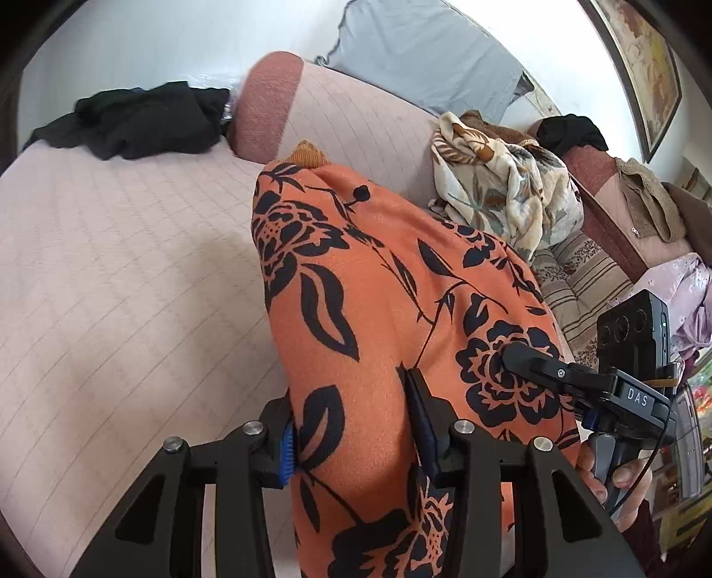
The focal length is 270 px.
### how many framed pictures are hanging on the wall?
just one

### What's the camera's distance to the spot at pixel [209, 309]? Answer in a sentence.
Along the camera's viewing axis, the spot at pixel [209, 309] is 210 millimetres out.

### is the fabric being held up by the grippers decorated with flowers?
yes, it is

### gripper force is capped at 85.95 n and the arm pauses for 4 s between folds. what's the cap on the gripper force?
the gripper force is capped at 85.95 n.

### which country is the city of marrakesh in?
morocco

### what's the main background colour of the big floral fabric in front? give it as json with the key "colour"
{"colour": "orange"}

